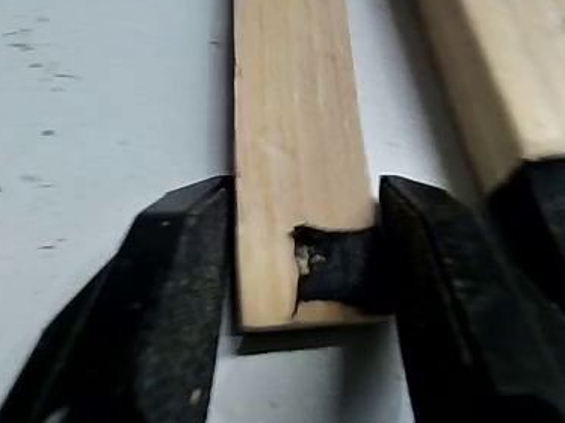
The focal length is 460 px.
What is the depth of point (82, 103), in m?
0.11
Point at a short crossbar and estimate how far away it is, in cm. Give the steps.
Location: (287, 56)
Edge pixels: (234, 76), (352, 72)
Size in pixels = √((352 - 234)² + (76 - 72)²) = 118 px
Actual size ≈ 2.6 cm
Depth = focal length × actual size / size in pixels = 460 × 2.6 / 118 = 10.1 cm
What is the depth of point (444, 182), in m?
0.10
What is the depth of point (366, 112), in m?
0.11
